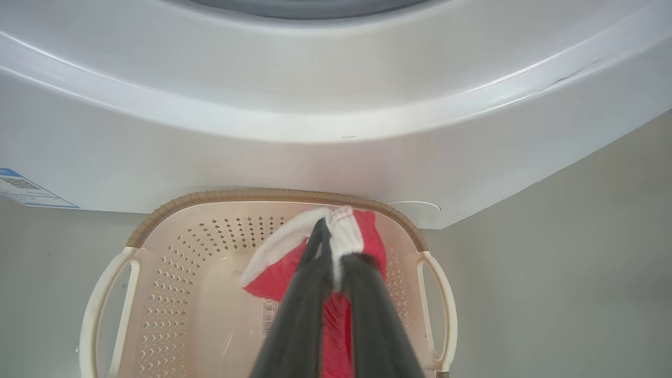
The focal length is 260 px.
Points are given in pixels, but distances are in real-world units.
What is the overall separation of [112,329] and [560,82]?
477 millimetres

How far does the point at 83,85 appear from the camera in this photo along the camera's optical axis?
16.3cm

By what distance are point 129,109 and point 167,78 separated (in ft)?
0.13

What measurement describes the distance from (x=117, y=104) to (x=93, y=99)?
1.4 cm

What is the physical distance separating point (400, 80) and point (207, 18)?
0.428 ft

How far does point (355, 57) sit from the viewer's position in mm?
173

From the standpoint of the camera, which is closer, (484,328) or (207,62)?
(207,62)

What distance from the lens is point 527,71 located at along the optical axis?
170 mm

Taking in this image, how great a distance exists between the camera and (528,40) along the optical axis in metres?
0.15

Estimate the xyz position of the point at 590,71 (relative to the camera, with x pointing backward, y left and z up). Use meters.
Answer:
(-0.166, -0.175, 0.094)

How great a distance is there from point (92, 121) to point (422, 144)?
0.899 ft

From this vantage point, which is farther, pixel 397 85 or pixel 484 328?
pixel 484 328

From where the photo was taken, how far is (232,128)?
0.21m

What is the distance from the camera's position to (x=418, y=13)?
149 mm

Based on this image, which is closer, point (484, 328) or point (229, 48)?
point (229, 48)

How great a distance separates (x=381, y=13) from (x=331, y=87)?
59 millimetres

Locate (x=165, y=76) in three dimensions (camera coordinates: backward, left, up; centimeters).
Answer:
(-17.6, 12.2, 9.3)

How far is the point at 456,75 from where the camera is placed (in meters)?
0.18

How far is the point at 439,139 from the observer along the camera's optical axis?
0.23 m

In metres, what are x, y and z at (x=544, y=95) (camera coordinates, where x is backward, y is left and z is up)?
(-0.188, -0.158, 0.085)

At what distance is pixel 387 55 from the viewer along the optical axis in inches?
6.75
